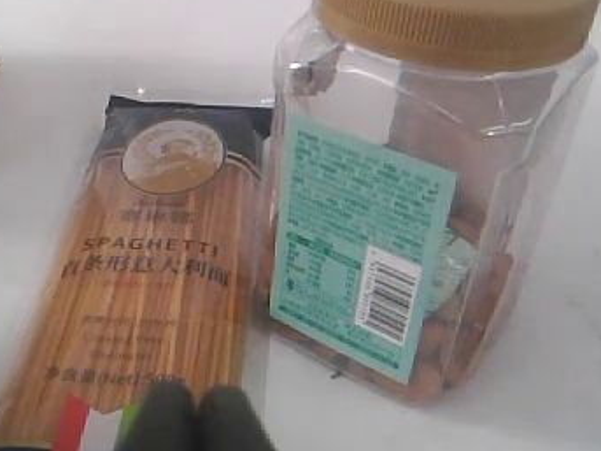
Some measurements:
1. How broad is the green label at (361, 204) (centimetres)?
Maybe 6 cm.
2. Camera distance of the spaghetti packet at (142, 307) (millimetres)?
Its depth is about 345 mm.
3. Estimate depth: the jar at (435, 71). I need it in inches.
The camera is 11 in from the jar at (435, 71).
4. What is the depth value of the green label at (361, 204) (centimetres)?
Maybe 31 cm.
